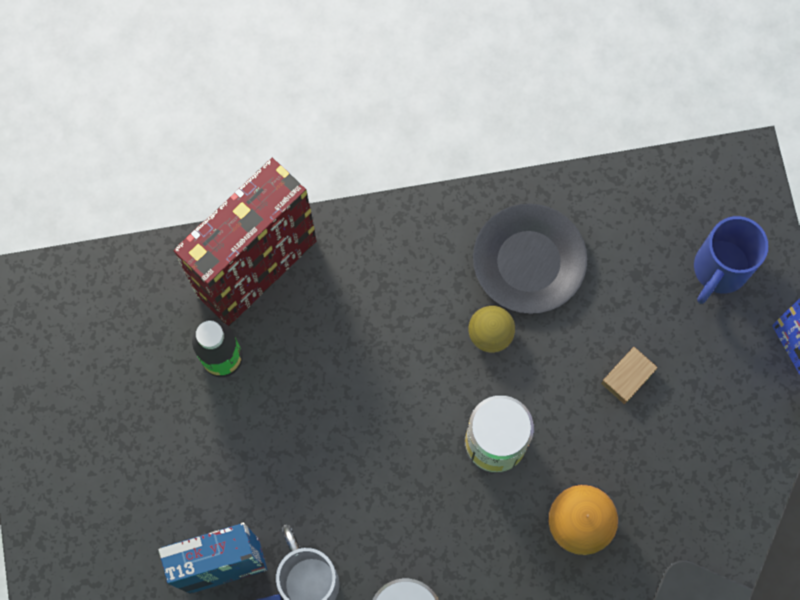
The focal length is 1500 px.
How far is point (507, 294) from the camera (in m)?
1.853
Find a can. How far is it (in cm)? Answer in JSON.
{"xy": [499, 433], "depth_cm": 171.0}
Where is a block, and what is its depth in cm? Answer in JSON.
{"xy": [629, 375], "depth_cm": 181.7}
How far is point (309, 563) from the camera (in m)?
1.778
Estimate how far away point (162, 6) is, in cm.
275.2
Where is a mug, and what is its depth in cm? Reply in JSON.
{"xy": [734, 252], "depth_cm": 187.4}
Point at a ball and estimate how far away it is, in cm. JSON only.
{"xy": [491, 329], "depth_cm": 179.6}
